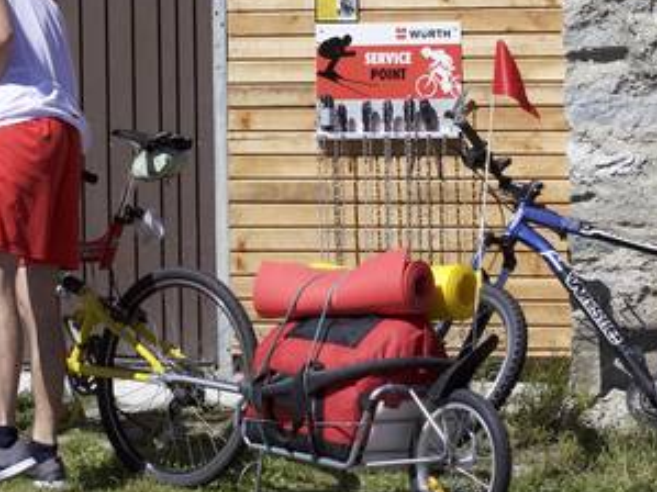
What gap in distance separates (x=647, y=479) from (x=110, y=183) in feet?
15.2

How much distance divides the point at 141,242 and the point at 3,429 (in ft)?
14.5

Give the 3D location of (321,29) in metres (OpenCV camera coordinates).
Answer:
(-0.03, -0.83, 18.89)

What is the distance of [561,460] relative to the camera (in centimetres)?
1634

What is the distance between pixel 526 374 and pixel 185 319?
1.54m

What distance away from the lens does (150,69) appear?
64.9 feet

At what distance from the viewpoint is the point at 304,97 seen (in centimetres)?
1899

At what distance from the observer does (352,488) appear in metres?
15.7

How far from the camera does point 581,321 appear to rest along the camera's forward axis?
17.2m

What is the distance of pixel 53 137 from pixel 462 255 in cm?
375

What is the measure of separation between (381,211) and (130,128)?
4.19 feet

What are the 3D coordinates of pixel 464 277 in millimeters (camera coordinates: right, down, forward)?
(423, 99, 15291)

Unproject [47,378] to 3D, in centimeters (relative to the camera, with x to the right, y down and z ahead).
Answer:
(-89, 42, 1564)

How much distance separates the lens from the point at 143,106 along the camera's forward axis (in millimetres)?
19827

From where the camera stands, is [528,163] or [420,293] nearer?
[420,293]

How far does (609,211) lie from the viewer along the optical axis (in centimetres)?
1745

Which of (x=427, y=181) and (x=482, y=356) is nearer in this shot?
(x=482, y=356)

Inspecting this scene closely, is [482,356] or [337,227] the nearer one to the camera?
[482,356]

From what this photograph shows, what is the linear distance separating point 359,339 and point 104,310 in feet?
5.24

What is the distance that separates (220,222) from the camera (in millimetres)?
19438

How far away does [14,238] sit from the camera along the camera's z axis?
50.4ft
